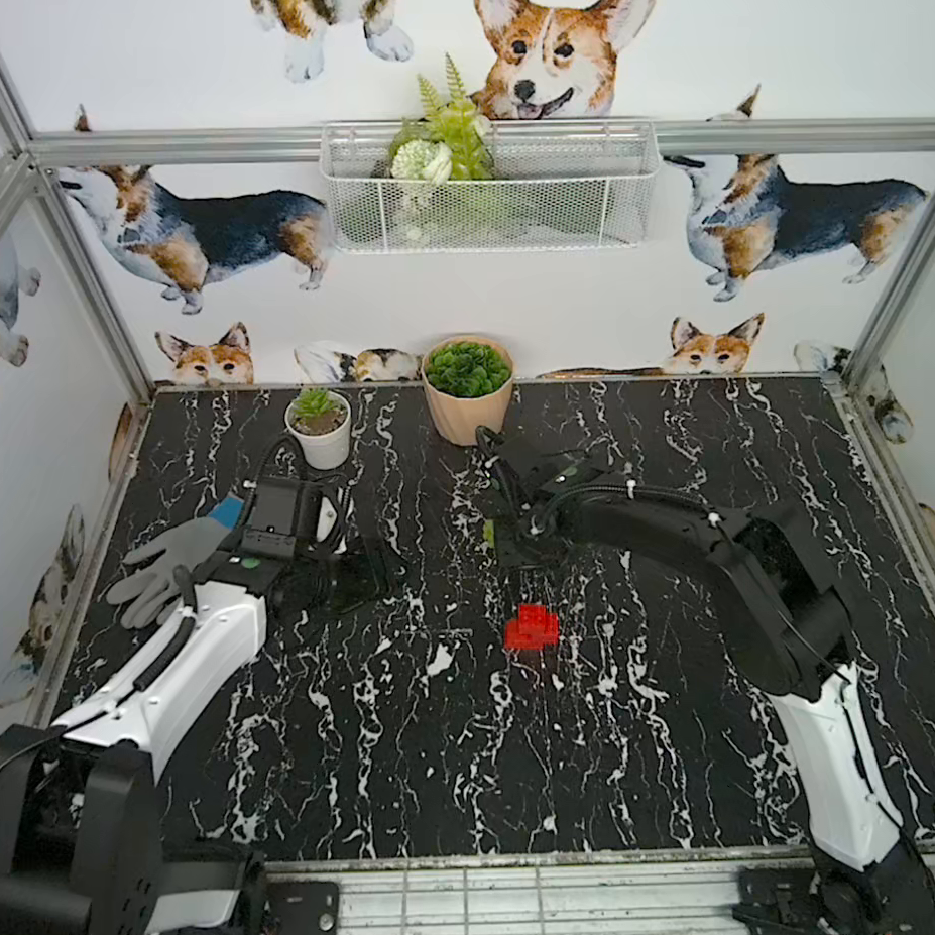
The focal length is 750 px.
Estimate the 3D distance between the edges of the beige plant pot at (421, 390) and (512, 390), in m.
0.13
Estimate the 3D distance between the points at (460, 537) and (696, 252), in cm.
54.5
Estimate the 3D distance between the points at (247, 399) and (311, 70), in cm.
53.1
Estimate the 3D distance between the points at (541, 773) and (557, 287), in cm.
68.7
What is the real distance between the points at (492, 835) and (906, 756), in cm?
47.9
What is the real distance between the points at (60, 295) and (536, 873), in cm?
97.0
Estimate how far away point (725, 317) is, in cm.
120.8
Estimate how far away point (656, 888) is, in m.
0.78
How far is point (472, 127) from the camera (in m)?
0.86
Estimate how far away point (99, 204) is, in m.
1.02
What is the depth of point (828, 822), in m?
0.65
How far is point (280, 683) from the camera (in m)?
0.92
